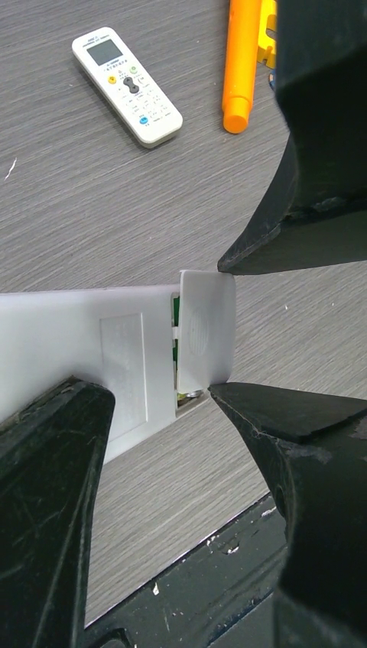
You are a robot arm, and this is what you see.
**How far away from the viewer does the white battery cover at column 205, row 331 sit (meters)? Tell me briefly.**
About 0.139 m from the camera.

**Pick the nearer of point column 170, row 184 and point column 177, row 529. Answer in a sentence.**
Point column 177, row 529 is closest.

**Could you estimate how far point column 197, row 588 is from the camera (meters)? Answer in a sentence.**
I'd estimate 0.260 m.

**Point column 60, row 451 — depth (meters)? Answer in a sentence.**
The depth is 0.075 m.

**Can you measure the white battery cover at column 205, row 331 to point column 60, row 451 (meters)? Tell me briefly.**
~0.079 m

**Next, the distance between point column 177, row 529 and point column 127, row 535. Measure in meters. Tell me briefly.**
About 0.041 m, straight-line.

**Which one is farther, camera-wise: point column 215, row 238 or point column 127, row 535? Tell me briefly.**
Farther: point column 215, row 238

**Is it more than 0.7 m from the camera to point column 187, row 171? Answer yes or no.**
no

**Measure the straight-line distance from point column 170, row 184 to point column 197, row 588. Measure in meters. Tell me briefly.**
Looks like 0.356 m.

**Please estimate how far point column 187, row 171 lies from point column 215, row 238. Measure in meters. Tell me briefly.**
Roughly 0.077 m.

